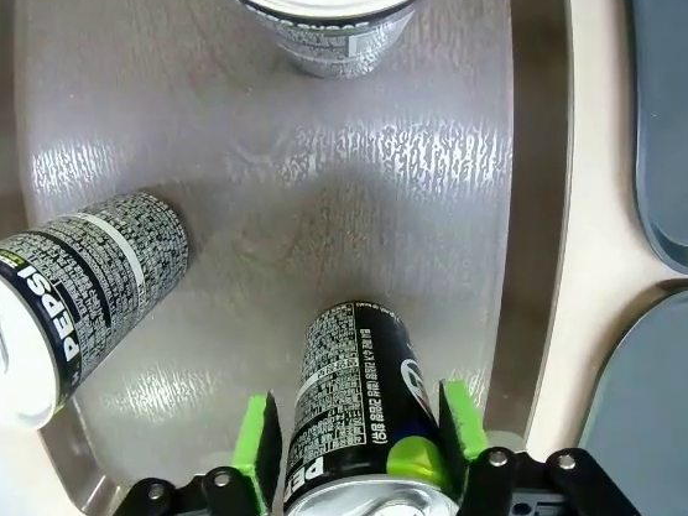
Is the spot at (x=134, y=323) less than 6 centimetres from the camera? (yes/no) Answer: no
